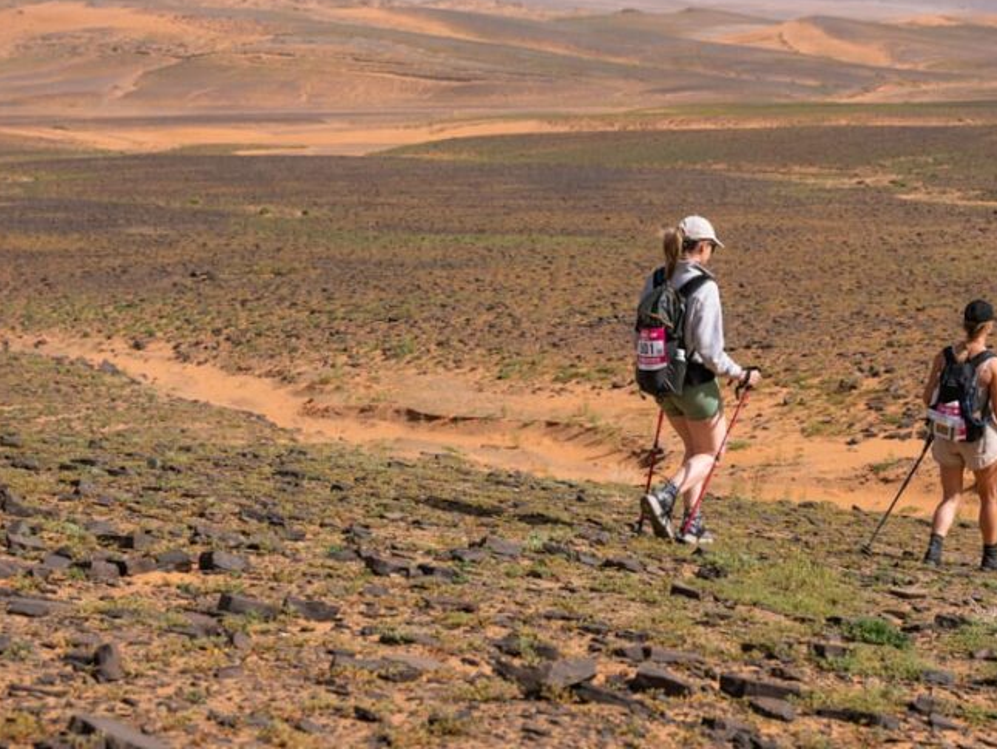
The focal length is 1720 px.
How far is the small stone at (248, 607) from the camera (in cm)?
751.2
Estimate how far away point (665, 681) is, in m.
6.867
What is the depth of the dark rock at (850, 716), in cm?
680.5
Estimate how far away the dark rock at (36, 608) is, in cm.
718.4
